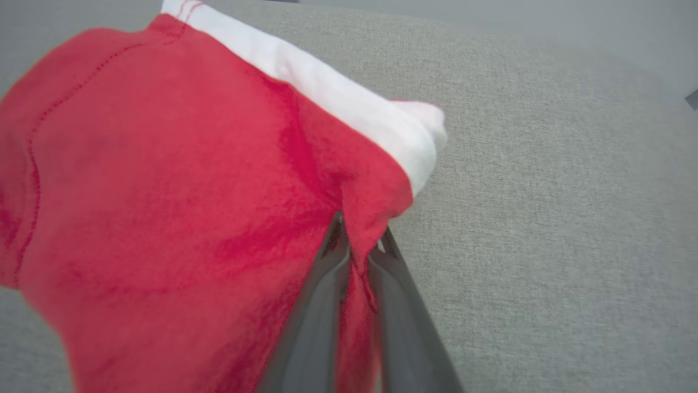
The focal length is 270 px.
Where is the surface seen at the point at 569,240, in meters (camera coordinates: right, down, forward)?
(0.126, 0.025, 0.151)

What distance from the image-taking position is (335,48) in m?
0.208

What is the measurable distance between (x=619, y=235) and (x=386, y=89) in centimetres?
17.1

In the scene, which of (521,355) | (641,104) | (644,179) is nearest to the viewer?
(521,355)

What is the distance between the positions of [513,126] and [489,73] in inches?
2.12

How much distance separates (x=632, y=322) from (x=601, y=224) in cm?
5.5

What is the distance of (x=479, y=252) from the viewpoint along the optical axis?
0.143 metres

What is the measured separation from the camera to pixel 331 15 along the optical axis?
0.774 feet

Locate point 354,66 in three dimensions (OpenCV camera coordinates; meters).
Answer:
(0.004, -0.096, 0.199)

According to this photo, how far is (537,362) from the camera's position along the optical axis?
0.404 ft

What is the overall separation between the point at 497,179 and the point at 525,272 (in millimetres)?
56

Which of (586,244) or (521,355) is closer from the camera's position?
(521,355)

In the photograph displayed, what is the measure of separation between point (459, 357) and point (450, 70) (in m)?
0.193

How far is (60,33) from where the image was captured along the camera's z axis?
197 mm

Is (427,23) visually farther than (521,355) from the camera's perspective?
Yes

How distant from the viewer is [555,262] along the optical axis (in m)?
0.144

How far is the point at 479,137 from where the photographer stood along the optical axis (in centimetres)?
17.7

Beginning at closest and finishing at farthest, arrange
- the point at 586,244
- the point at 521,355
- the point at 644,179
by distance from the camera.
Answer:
1. the point at 521,355
2. the point at 586,244
3. the point at 644,179

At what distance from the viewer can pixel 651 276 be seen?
0.147 metres

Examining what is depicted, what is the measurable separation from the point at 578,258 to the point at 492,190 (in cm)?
5.9

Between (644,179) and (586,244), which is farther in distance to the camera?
(644,179)

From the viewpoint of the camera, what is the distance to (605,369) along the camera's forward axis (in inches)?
4.89

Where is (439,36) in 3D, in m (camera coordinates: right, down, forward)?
(0.079, -0.138, 0.230)
